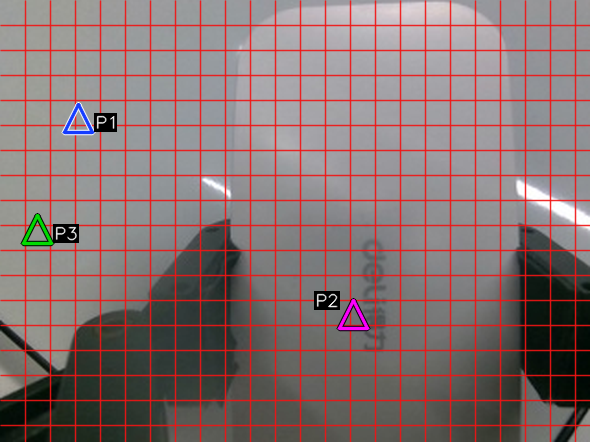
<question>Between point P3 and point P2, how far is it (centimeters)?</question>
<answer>15.1</answer>
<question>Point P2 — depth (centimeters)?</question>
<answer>8.0</answer>
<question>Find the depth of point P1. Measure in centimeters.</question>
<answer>17.5</answer>
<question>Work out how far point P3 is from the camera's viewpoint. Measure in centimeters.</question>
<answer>17.4</answer>
